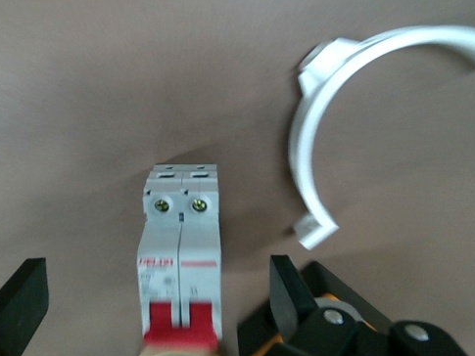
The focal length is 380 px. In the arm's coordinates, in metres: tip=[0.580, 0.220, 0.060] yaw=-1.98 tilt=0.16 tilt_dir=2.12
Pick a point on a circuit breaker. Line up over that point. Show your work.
Circuit breaker: at (179, 261)
Going straight down, the gripper lands at: (158, 262)
Offset right in the picture ≈ 0.009 m
Offset up in the picture ≈ 0.001 m
Picture right, in the arm's axes = (cos(yaw), sin(yaw)) = (cos(-1.98), sin(-1.98)) = (-0.398, -0.917)
Picture up, in the arm's axes = (-sin(yaw), cos(yaw)) = (0.917, -0.398)
Move = offset right · picture right + offset up · picture up = 0.009 · (-0.398, -0.917) + 0.001 · (0.917, -0.398) = (-0.003, -0.009) m
Target = tip + move = (0.580, 0.220) + (-0.003, -0.009) = (0.577, 0.211) m
Distance to move = √((-0.003)² + (-0.009)²) = 0.009 m
Lined up already (within 0.02 m)? 0.009 < 0.02, so yes
